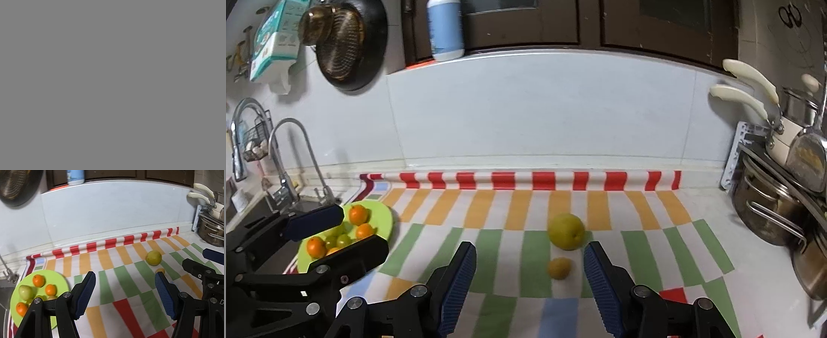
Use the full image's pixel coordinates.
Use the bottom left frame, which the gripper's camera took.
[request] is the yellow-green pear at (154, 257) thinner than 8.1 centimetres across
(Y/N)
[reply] Y
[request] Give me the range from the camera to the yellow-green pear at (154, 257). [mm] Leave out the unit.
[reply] 325
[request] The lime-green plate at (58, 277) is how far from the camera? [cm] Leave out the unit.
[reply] 27.1
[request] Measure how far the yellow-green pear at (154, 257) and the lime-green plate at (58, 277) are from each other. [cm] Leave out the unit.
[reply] 29.5
